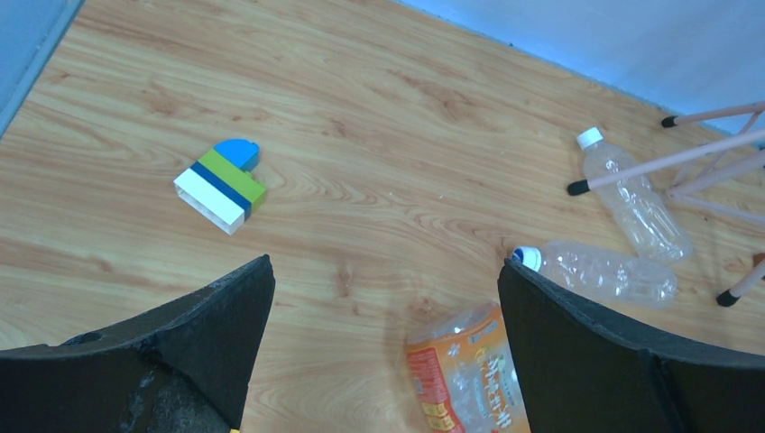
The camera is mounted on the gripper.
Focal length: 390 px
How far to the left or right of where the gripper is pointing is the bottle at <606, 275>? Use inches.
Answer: Right 9.8 in
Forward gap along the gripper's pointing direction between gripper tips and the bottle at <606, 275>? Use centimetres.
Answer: 14.9 cm
